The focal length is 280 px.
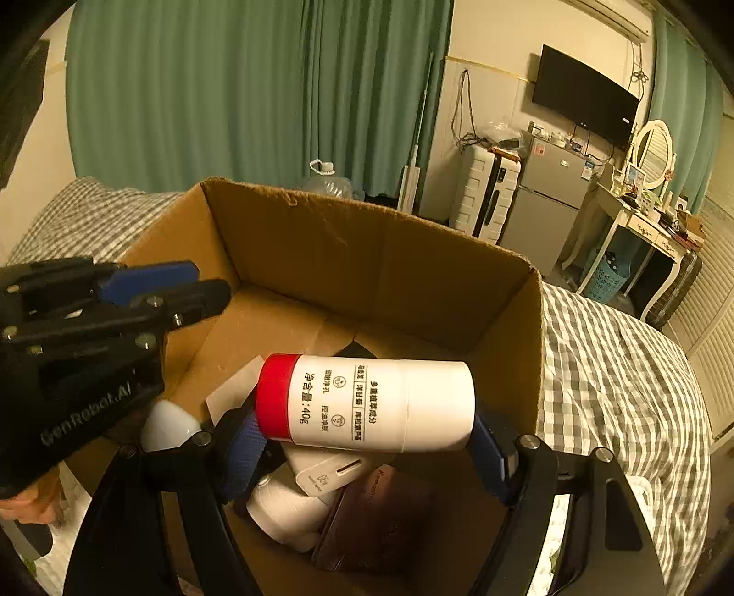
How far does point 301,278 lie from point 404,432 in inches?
5.82

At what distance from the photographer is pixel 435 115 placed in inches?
57.75

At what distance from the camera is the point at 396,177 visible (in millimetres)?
1874

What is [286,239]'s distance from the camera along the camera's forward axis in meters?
0.176

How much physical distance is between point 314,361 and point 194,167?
1326 millimetres

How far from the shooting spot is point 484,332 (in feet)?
0.578

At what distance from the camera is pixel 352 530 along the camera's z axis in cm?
11.4

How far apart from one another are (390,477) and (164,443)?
14.7 cm

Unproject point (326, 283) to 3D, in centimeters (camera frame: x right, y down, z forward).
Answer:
(-2.8, -1.8, 19.9)

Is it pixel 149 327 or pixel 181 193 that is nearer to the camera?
pixel 149 327

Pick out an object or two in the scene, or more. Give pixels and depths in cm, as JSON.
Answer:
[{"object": "dark wallet-like case", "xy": [381, 518], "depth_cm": 12.2}, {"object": "open cardboard box", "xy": [321, 239], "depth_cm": 16.7}, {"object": "red cap", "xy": [277, 396], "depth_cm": 8.7}]

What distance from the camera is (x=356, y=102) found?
154.3 centimetres

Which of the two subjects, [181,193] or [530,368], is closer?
[530,368]

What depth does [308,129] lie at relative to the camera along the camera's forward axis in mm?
1698

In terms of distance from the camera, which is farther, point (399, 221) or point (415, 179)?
point (415, 179)

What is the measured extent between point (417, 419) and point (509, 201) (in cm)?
155.1

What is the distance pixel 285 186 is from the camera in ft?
5.889

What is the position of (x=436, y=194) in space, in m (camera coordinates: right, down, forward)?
(0.491, -0.798, 1.832)
